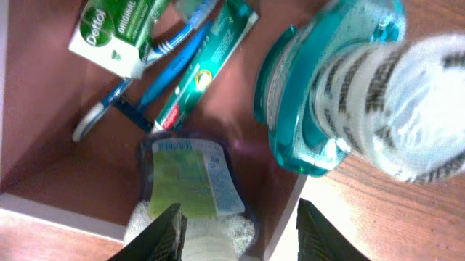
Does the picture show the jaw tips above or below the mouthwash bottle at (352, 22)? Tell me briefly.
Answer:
The jaw tips appear below the mouthwash bottle at (352, 22) in the picture.
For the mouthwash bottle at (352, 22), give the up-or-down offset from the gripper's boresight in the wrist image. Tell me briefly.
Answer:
Should be 2.8 inches up.
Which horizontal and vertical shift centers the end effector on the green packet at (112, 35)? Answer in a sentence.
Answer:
The move is 3.4 inches to the left and 2.5 inches up.
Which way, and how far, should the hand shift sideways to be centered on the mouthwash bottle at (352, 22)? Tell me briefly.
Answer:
Should be 1.7 inches to the right.
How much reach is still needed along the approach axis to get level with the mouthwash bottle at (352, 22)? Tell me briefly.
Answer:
0.8 inches from the fingertips.
